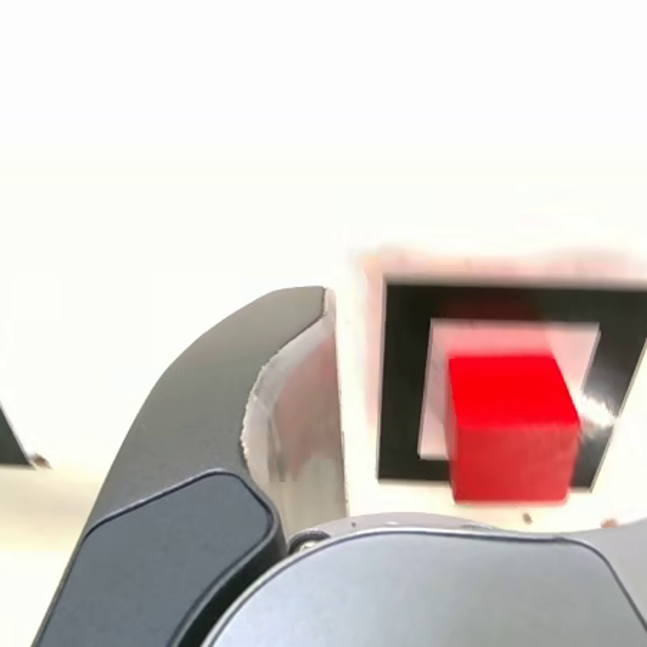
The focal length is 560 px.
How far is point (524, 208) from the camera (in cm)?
18.1
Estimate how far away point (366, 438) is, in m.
0.244
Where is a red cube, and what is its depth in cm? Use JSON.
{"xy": [512, 425], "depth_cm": 18.4}
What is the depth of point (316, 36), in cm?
15.8
